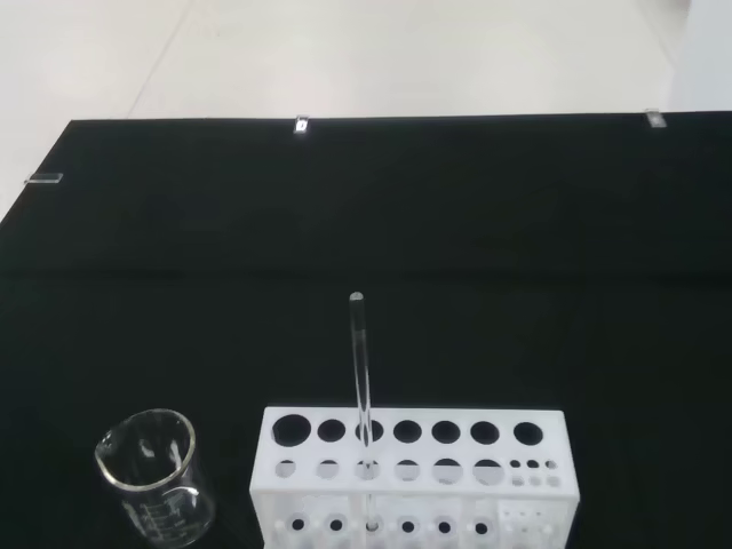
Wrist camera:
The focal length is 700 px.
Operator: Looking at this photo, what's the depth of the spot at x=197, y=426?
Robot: Around 634 millimeters.
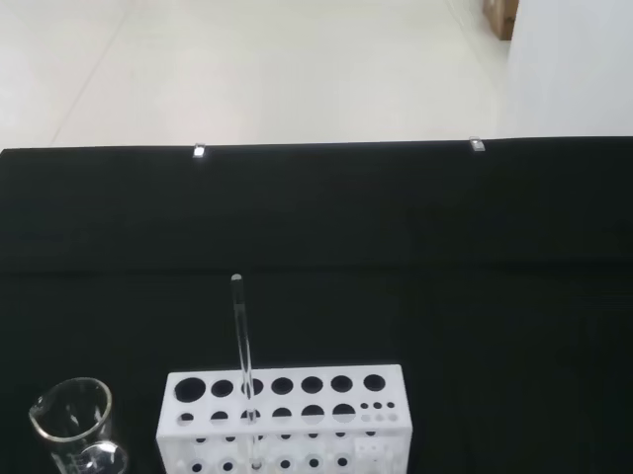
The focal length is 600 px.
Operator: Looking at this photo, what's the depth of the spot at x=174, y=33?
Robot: Around 3468 millimeters.
